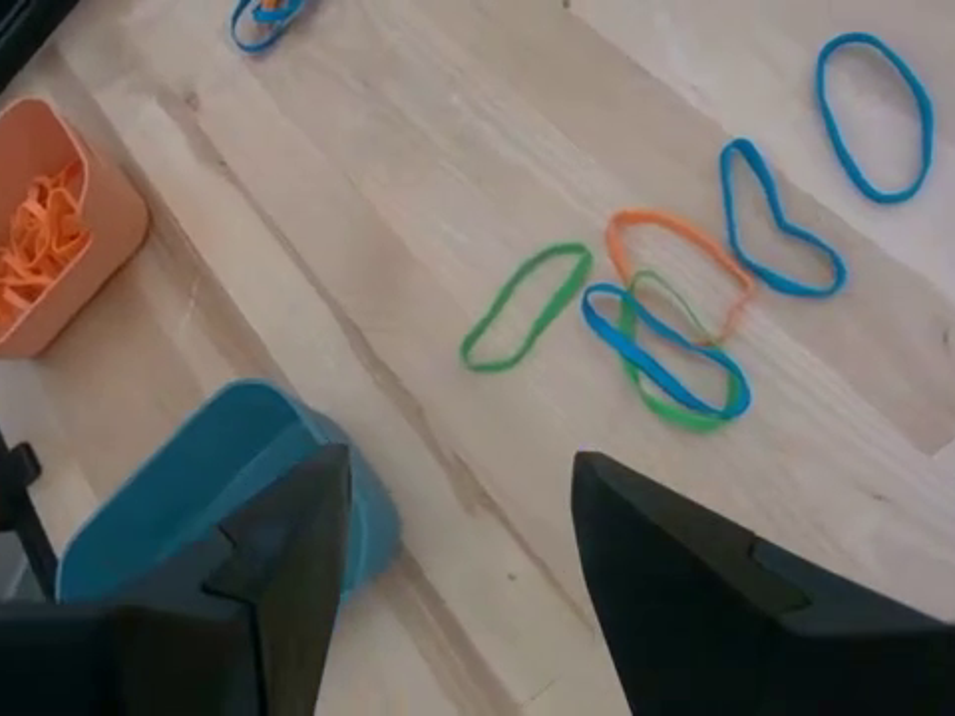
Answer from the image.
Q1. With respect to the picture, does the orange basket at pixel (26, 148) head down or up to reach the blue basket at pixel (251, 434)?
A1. down

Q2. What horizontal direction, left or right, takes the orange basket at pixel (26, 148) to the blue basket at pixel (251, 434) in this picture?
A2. right

